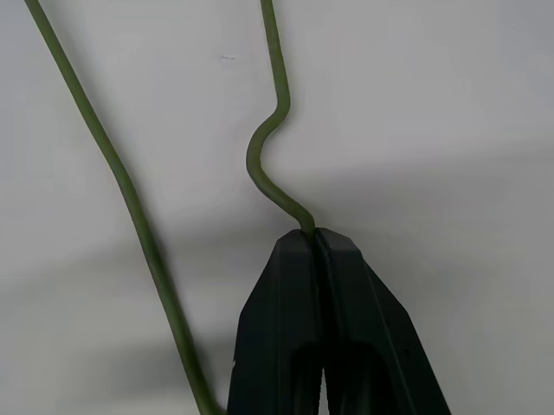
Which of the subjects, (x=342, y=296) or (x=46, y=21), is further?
(x=46, y=21)

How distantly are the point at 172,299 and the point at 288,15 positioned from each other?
3.90 inches

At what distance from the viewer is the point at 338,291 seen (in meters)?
0.068

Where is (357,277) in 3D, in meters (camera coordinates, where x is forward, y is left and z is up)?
(0.071, -0.018, -0.015)

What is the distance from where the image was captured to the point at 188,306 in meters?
0.099

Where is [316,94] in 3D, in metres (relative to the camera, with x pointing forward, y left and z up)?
(0.109, -0.014, 0.036)

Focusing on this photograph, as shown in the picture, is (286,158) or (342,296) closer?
(342,296)

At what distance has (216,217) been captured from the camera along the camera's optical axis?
0.336 feet

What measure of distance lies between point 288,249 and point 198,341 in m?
0.043

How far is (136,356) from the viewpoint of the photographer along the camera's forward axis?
9.7cm

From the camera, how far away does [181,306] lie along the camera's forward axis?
99 mm

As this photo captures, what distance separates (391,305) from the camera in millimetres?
68

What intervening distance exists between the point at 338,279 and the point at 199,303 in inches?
1.87

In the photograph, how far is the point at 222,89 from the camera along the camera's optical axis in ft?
0.356

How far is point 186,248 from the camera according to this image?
0.102m

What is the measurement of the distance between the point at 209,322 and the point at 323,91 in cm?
8.0

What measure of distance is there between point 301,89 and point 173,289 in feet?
0.240

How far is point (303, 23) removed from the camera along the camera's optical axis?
0.114 meters

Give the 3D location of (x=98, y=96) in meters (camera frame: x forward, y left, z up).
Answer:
(0.108, 0.056, 0.035)

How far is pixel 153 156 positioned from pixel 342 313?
0.244 ft
